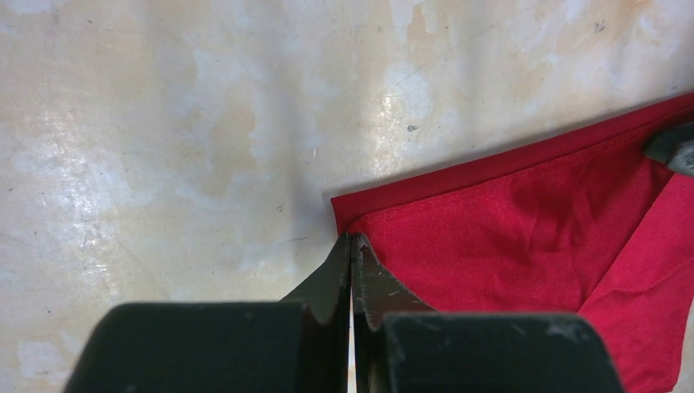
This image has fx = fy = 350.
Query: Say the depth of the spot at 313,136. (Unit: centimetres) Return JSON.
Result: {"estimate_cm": 13.8}
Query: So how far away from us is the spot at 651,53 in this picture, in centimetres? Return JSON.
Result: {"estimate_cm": 17.3}
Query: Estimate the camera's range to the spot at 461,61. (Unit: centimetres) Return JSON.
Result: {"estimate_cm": 14.6}
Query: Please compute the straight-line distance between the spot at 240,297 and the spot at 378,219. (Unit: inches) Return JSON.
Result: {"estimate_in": 2.7}
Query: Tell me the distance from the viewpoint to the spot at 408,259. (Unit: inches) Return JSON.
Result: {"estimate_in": 6.5}
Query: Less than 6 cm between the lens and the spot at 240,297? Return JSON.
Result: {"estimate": false}
